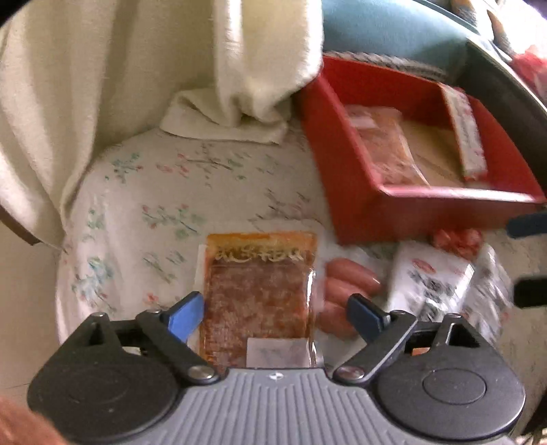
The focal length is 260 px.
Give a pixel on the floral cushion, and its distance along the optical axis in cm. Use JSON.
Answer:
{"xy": [136, 205], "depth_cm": 18.6}

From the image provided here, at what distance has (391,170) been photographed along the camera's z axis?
20.0cm

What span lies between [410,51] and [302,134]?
205 millimetres

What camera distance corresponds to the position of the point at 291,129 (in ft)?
0.806

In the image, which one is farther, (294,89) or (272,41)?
(294,89)

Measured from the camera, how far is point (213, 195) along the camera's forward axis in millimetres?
198

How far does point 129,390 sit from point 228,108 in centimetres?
21.9

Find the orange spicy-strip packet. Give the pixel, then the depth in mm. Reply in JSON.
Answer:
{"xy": [258, 297], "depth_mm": 145}

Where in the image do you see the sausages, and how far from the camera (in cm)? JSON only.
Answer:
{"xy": [345, 284], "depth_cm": 16.0}

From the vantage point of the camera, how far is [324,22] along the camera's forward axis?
7.05 inches

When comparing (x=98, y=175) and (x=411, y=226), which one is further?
(x=98, y=175)

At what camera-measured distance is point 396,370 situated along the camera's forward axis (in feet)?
0.187

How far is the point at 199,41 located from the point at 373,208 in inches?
7.95

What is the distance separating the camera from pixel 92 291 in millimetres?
153

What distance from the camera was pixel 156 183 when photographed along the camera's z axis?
0.649ft

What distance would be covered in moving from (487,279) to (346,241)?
135 mm

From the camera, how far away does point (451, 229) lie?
0.628 feet

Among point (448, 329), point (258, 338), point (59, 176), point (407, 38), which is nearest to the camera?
point (448, 329)

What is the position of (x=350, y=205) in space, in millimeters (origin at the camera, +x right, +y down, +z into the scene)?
(49, -21, 162)

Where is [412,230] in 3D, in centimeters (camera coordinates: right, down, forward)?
(10.8, -0.5, 17.9)
